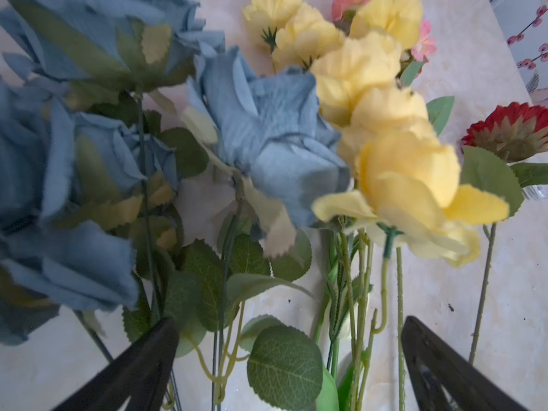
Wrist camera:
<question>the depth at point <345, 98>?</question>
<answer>12.1cm</answer>
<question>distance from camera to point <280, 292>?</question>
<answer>19.8cm</answer>
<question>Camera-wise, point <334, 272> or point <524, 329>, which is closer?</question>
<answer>Point <334, 272></answer>
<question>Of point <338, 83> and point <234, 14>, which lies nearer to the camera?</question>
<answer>Point <338, 83></answer>
